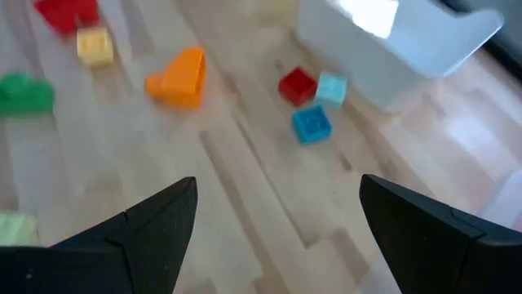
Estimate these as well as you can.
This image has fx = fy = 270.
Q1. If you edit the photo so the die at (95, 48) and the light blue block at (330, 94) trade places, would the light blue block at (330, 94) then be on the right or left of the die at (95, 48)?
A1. left

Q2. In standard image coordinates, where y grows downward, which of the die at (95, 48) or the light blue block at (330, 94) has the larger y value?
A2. the light blue block

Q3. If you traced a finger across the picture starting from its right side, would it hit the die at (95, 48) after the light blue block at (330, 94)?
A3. yes

